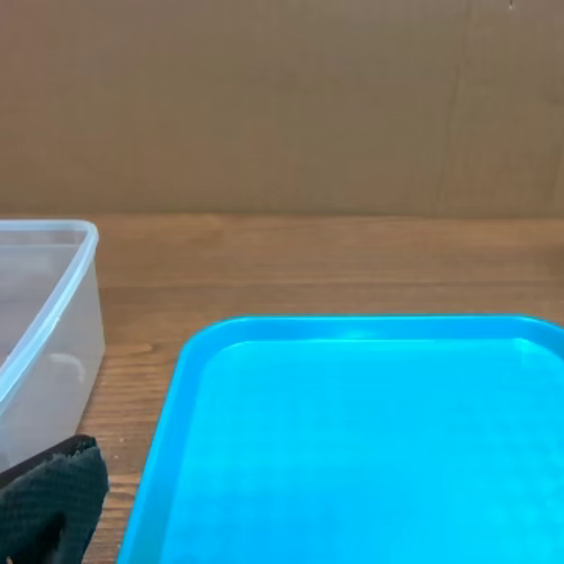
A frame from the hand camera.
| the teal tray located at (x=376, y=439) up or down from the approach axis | Down |
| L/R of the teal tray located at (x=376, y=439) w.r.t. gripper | Right |
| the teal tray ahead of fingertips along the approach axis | 0.169 m |
